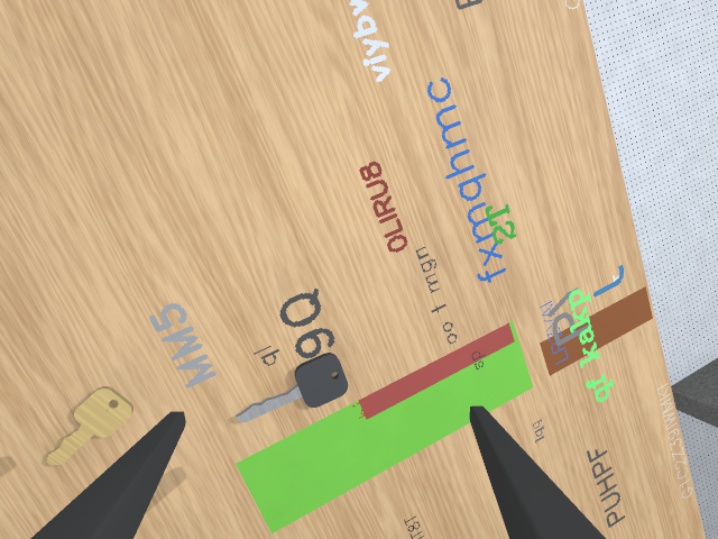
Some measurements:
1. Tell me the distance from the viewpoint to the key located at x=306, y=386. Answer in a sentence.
I'd say 0.214 m.
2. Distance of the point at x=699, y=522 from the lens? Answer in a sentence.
It's 0.315 m away.
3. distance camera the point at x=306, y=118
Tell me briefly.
About 0.201 m from the camera.
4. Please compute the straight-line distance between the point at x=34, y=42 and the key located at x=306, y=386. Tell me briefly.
Straight line: 0.193 m.
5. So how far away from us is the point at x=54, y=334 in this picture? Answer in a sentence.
The depth is 0.184 m.
